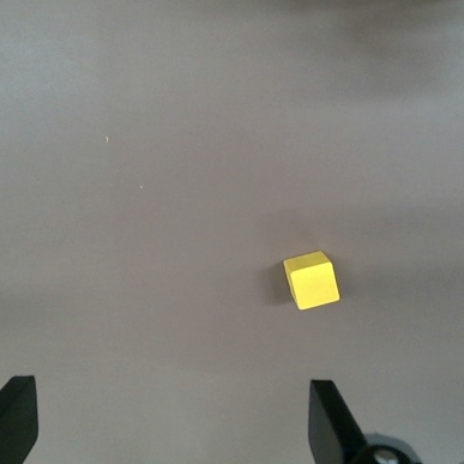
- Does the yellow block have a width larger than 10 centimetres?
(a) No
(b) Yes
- (a)
